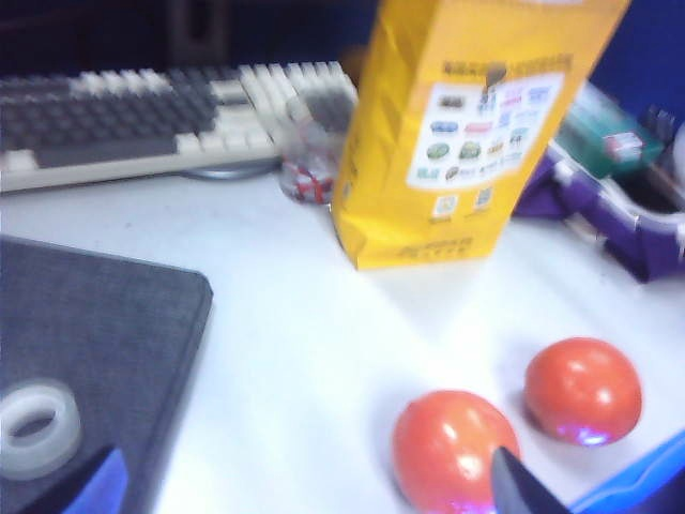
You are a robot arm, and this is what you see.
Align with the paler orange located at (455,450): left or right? right
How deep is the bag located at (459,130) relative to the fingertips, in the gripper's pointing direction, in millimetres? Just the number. 285
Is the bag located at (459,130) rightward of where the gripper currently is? yep
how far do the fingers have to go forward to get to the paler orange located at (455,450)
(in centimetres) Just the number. 12.0
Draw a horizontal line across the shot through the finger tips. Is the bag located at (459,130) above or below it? above
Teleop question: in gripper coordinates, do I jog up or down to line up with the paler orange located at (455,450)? down
